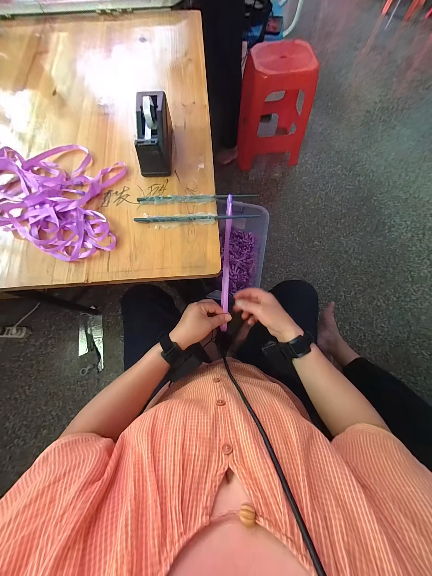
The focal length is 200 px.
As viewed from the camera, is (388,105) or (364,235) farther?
(388,105)

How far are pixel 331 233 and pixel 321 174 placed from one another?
471 millimetres

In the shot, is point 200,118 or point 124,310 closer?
point 200,118

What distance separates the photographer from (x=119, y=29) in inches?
22.84

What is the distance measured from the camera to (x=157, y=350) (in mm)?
379

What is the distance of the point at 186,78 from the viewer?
513 millimetres

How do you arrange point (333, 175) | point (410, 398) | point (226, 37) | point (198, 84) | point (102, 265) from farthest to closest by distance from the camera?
point (333, 175)
point (226, 37)
point (410, 398)
point (198, 84)
point (102, 265)

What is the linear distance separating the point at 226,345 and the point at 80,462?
769 millimetres

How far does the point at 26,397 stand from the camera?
0.992m

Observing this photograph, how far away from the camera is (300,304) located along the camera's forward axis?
0.632 m

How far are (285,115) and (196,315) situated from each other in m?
1.704

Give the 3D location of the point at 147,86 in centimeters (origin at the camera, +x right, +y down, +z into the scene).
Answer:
(-17.4, -51.0, 50.0)

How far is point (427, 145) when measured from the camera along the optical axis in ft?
4.866

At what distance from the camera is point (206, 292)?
31.59 inches

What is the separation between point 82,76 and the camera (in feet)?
1.715

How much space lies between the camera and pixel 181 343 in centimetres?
38.8

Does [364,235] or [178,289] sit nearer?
[178,289]

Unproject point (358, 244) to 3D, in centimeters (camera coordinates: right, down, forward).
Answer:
(85.6, -26.0, 118.9)

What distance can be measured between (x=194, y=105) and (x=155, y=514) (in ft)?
2.321

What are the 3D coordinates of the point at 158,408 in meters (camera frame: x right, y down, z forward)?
(-0.085, 0.178, 0.293)

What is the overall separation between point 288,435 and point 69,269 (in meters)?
0.425

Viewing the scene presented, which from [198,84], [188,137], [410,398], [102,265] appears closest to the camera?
[102,265]

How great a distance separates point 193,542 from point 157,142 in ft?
1.679
